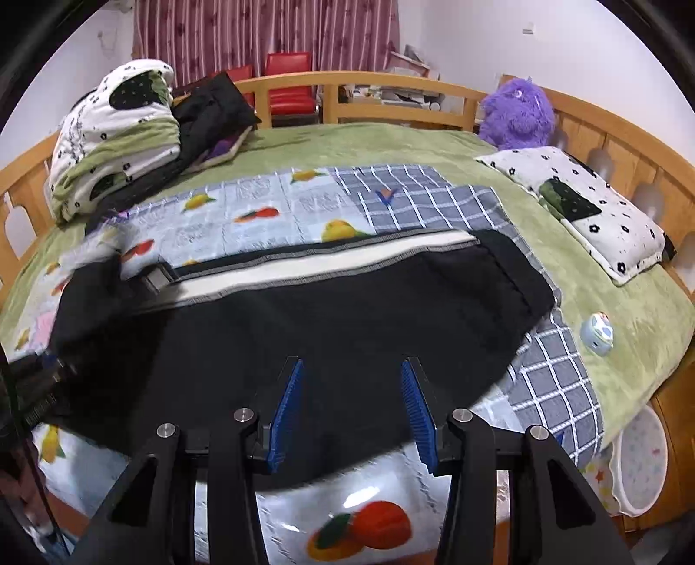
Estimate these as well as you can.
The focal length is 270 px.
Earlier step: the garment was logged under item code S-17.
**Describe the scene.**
A black garment or cloth with a white stripe lies on a fruit-print sheet on a bed with a wooden frame. Behind it are bundled bedding, a patterned pillow, a fuzzy purple object, a red chair and patterned curtains. A gripper with blue-lined fingers is in the foreground, and another dark device is at the left edge.

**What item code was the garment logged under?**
S-17

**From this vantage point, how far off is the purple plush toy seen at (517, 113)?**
71.4 centimetres.

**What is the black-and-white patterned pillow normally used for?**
It is normally used to support the head while resting or sleeping.

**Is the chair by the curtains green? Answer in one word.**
No

